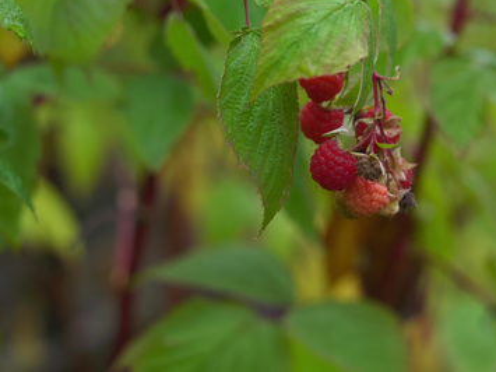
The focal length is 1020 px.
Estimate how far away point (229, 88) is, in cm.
31.9
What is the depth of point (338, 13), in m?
0.311
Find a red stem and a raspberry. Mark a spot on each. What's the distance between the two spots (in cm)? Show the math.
Red stem: at (130, 252), depth ≈ 63.9 cm
Raspberry: at (333, 167), depth ≈ 33.6 cm
Offset across the image ≈ 14.9 cm
Depth offset = 63.9 - 33.6 = 30.3 cm
Straight-line distance = √(offset across the image² + depth offset²) = √(14.9² + 30.3²) = 33.8 cm
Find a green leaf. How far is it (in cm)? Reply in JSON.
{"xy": [259, 123], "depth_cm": 32.2}
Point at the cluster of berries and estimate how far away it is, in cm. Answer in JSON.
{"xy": [363, 158], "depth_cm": 34.3}
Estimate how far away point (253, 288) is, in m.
0.609
